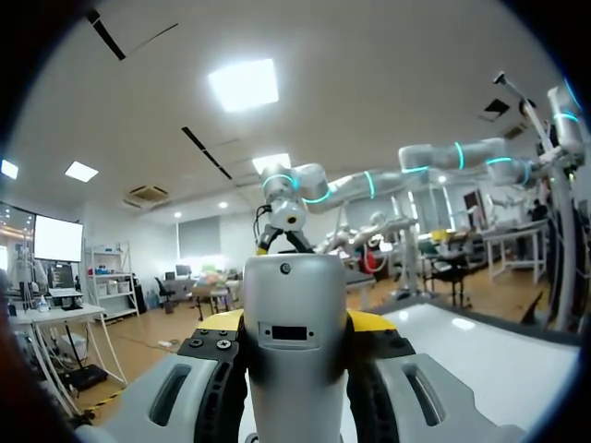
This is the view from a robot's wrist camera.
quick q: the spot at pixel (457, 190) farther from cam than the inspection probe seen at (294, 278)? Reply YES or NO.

YES

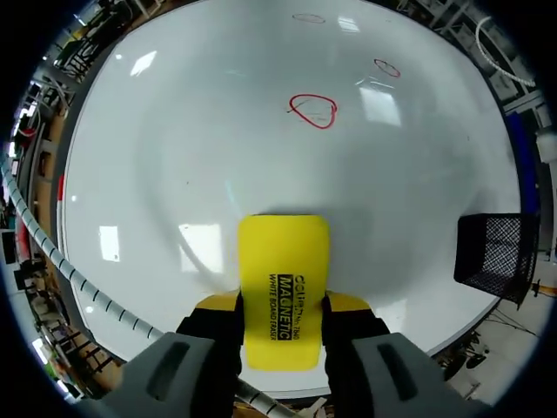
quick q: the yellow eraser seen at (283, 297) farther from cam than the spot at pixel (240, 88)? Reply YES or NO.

NO

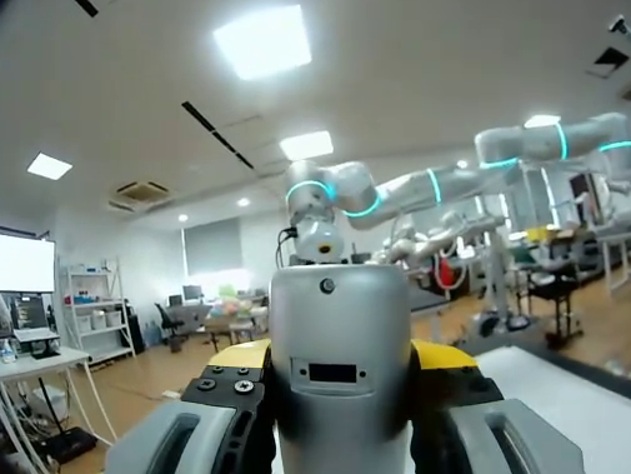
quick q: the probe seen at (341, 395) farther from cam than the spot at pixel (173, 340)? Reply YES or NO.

NO

